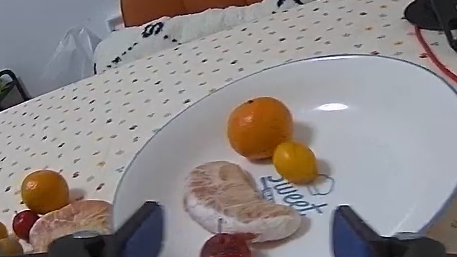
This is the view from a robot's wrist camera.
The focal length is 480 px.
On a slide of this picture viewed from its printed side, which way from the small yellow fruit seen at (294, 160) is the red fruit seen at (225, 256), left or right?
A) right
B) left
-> B
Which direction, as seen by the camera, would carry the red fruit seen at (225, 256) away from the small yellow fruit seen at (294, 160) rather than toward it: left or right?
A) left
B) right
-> A
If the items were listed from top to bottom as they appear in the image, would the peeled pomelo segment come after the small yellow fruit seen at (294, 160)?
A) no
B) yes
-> B
